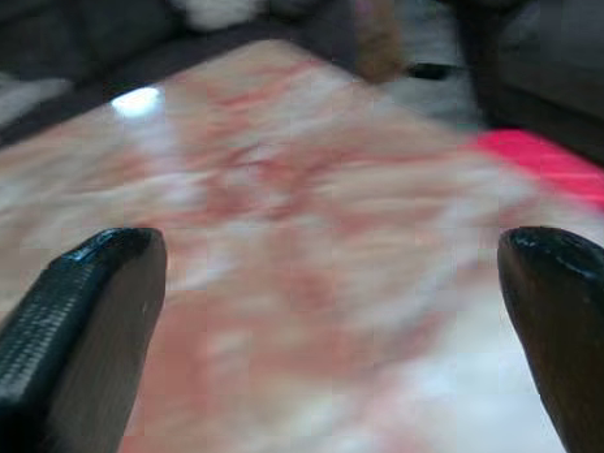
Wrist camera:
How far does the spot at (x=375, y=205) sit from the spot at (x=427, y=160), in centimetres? 6
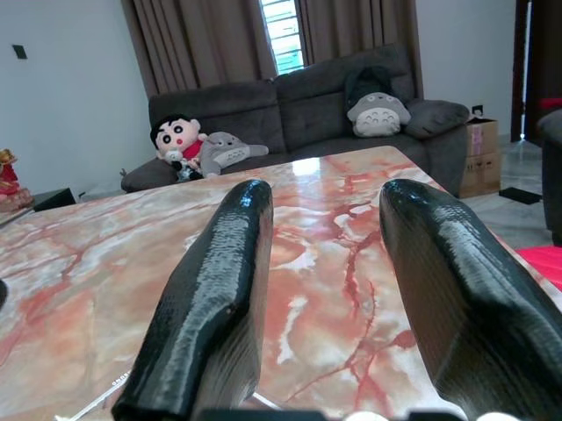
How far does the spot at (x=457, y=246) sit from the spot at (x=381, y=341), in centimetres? 21
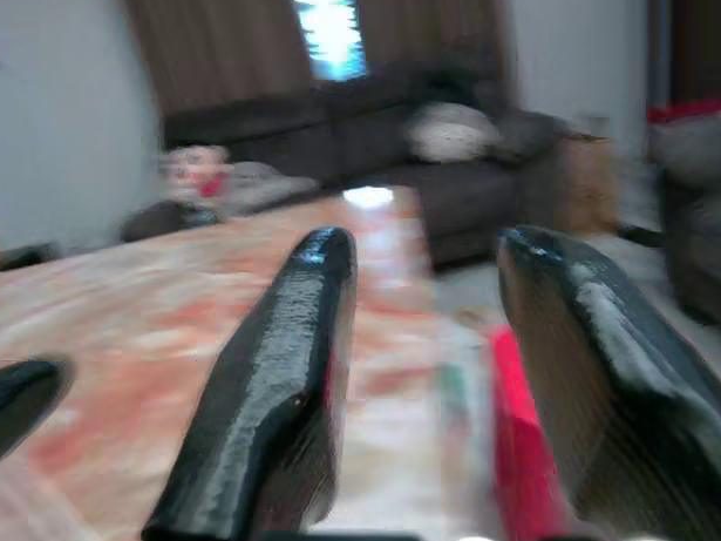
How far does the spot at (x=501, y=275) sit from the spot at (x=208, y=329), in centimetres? 40
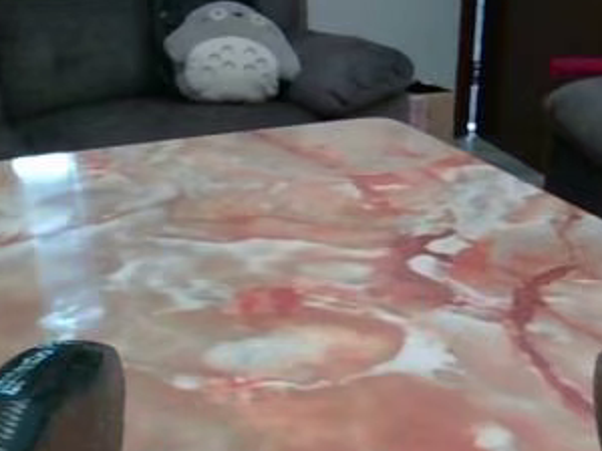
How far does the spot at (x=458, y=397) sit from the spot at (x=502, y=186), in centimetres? 29
